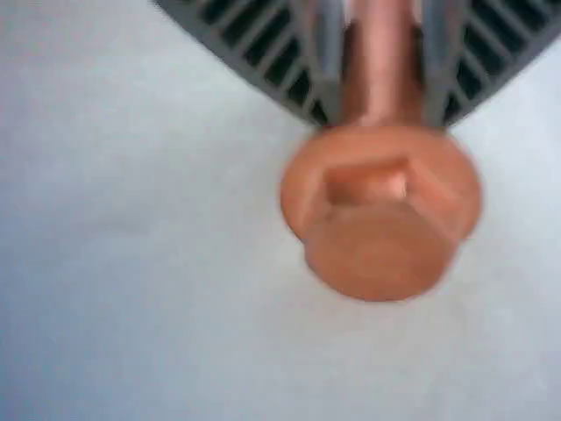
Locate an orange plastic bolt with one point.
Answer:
[380, 220]

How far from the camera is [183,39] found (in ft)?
0.383

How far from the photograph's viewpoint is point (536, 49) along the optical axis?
0.071 m

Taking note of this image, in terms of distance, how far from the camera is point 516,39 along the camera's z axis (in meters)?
0.070

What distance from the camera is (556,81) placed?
0.096 metres

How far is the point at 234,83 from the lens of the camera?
11.9 cm
